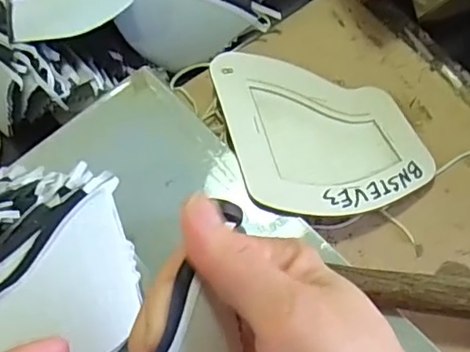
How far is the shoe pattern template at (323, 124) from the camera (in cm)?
34.6
